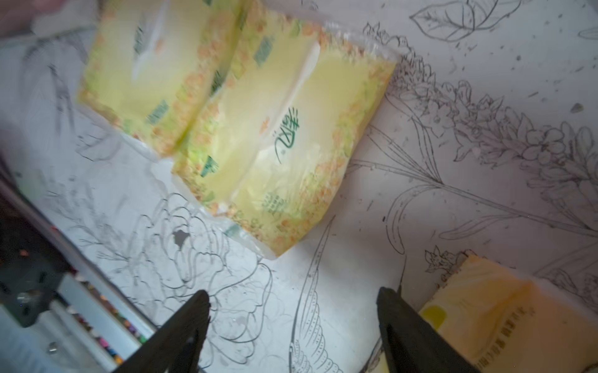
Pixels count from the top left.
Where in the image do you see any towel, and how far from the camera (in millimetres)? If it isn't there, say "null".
null
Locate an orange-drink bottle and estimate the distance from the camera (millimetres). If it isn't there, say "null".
null
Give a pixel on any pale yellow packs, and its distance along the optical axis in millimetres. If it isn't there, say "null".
(x=285, y=136), 128 mm
